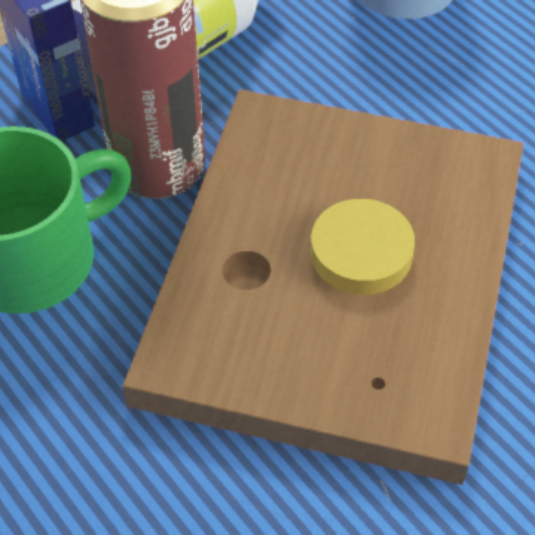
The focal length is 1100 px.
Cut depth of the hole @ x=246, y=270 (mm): 10
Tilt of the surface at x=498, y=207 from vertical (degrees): 90
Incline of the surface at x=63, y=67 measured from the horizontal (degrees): 90
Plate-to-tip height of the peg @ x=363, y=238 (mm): 12
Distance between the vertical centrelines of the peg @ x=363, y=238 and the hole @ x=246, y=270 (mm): 59
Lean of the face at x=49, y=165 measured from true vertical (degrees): 0
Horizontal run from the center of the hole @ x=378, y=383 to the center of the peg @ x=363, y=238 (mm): 76
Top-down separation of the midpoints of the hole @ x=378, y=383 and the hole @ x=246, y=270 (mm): 90
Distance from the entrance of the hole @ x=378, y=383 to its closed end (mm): 4
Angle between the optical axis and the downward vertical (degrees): 36
